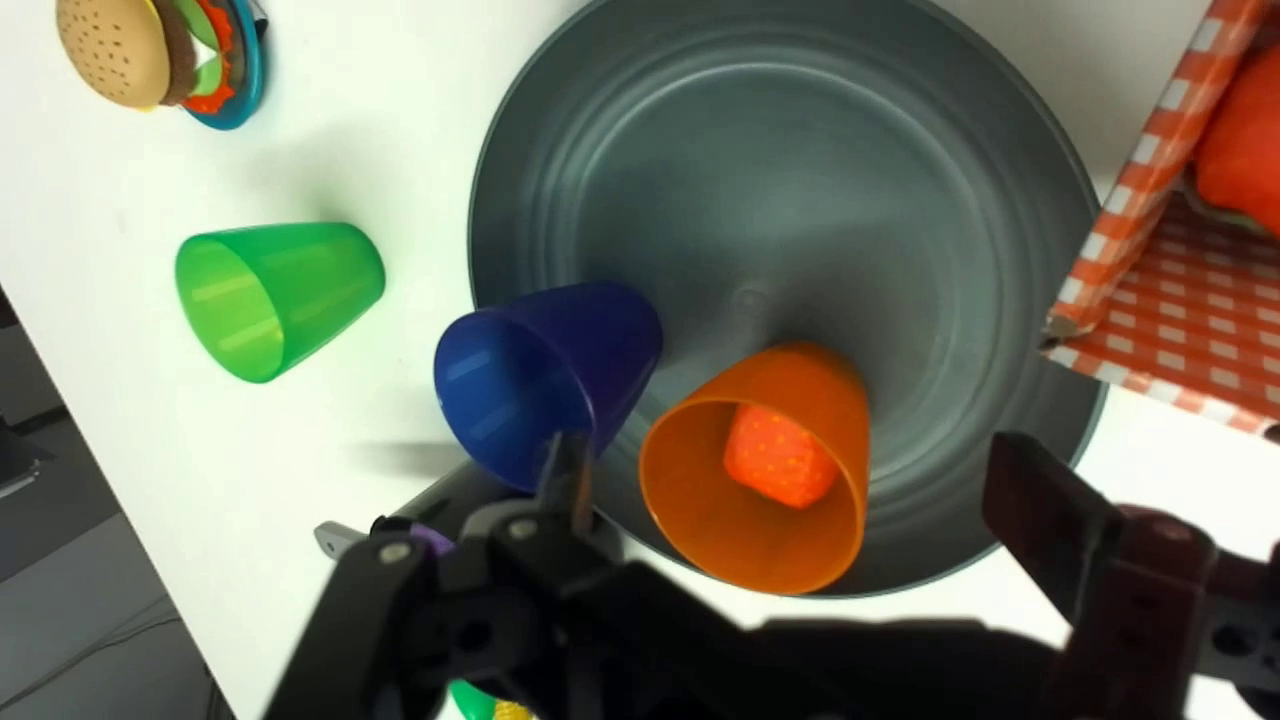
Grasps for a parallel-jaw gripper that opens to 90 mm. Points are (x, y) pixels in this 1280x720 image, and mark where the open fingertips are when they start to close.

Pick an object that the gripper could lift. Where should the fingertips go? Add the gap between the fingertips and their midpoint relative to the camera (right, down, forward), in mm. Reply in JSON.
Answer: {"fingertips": [[236, 210], [320, 368]], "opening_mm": 90, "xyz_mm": [-190, -37, 385]}

